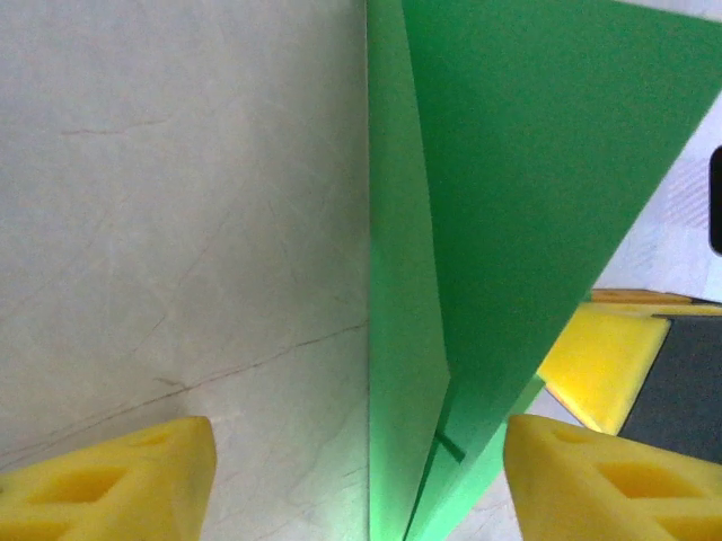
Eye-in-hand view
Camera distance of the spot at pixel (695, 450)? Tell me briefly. Looks like 0.117 m.
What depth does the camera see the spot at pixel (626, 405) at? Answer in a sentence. That's 0.116 m.
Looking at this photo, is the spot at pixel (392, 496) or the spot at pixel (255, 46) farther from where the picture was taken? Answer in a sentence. I'd go with the spot at pixel (392, 496).
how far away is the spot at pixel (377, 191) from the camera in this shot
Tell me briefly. Maybe 0.112 m.
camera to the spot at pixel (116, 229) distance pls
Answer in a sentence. That's 0.080 m.
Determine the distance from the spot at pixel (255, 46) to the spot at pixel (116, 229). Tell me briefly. Just about 0.046 m.
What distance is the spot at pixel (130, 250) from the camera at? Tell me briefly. About 0.083 m from the camera.
